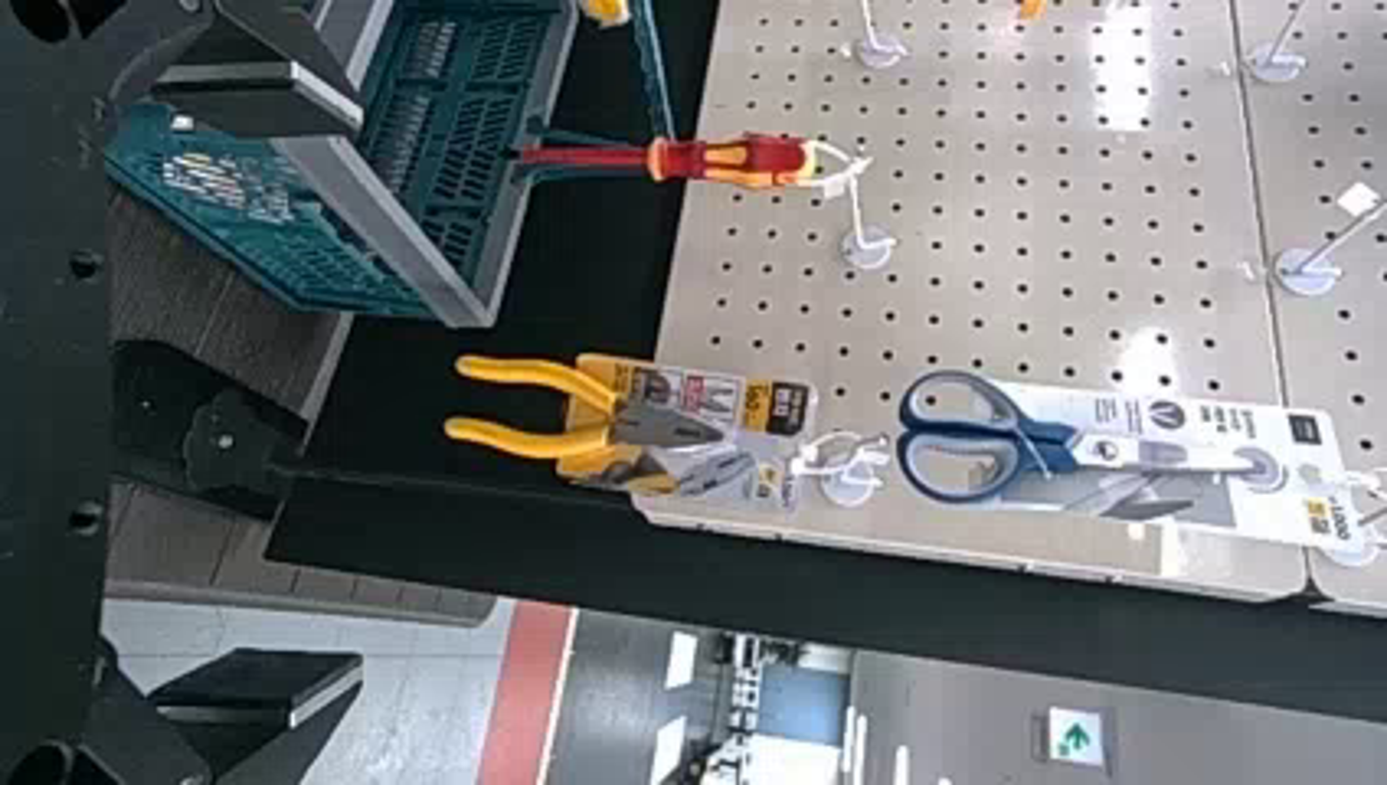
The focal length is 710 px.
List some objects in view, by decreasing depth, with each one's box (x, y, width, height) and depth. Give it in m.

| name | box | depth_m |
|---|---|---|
| teal plastic basket | [108, 0, 464, 324] | 0.570 |
| white pegboard hook | [851, 0, 58, 69] | 0.558 |
| white pegboard hook | [1246, 0, 62, 85] | 0.518 |
| white pegboard hook | [801, 141, 95, 130] | 0.494 |
| white pegboard hook | [1276, 183, 111, 115] | 0.458 |
| yellow pliers | [445, 357, 278, 101] | 0.388 |
| blue scissors | [896, 370, 360, 134] | 0.354 |

